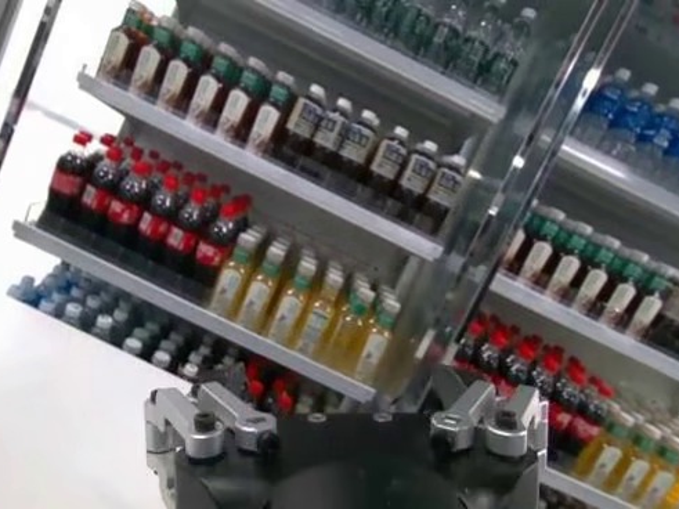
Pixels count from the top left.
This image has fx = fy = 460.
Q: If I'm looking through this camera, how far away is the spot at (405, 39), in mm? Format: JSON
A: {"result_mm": 1067}
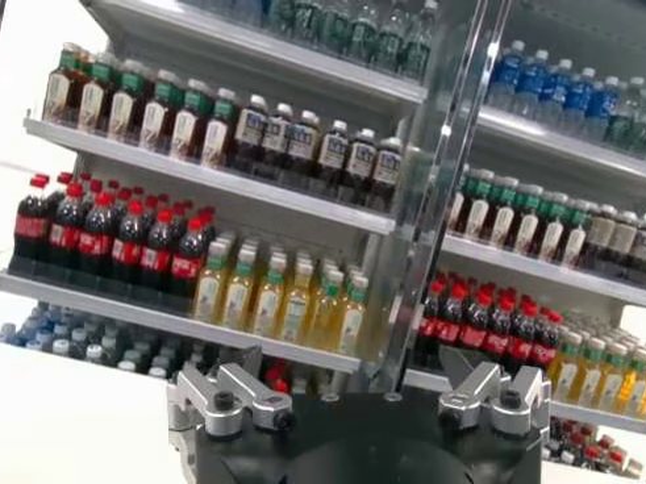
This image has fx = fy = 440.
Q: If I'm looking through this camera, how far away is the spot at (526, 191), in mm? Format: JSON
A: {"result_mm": 1174}
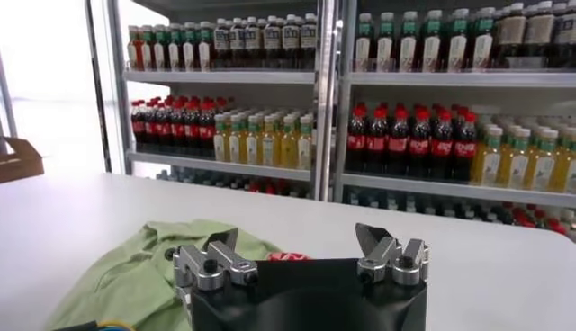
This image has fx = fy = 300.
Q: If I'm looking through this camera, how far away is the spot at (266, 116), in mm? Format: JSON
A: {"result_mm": 1183}
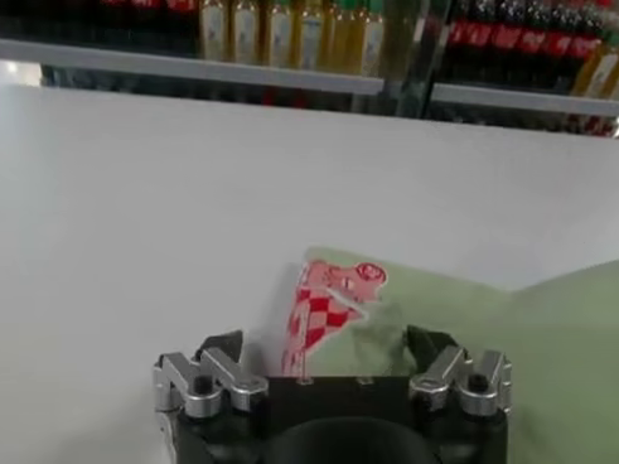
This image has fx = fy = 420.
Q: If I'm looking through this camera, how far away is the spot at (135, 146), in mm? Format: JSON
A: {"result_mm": 409}
